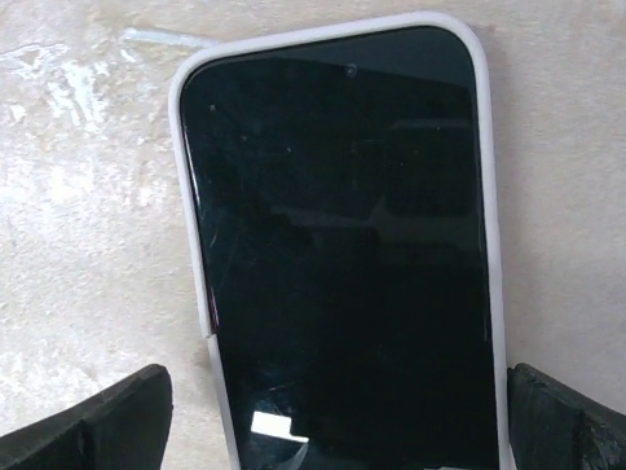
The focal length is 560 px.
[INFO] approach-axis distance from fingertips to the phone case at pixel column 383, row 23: 0.053 meters.
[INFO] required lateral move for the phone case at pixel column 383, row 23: Right.
